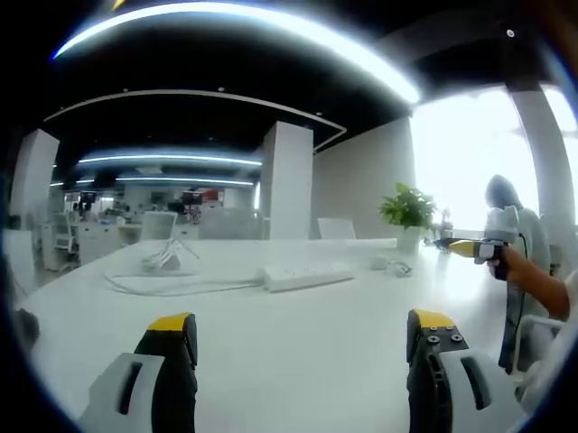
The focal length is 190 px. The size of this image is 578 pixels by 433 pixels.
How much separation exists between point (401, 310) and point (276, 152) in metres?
2.821

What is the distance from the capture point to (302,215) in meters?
2.934

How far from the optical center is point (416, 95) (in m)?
1.545

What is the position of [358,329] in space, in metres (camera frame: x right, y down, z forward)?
(0.069, 0.122, 0.177)

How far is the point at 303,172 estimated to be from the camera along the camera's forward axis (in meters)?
2.950

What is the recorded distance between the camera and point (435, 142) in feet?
4.880

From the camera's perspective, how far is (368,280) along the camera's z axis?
0.353m

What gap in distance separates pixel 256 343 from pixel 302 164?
2.956 meters

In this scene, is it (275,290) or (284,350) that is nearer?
(284,350)

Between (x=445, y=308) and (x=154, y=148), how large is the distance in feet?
14.810

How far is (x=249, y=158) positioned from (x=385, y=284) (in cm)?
392.2

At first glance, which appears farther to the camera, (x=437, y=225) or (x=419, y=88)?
(x=419, y=88)

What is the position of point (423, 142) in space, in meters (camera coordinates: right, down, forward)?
(1.398, -0.831, 1.630)

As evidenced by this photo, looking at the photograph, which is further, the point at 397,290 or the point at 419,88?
the point at 419,88

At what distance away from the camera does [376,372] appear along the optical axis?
106 mm

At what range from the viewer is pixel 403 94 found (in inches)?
63.76

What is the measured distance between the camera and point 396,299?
9.84 inches

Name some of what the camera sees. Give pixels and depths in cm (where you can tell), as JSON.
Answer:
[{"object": "white power strip", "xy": [307, 274], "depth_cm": 32.6}, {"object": "charger", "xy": [390, 264], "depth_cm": 41.6}, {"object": "potted green plant", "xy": [408, 216]}, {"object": "white desk", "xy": [298, 361], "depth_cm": 12.5}]
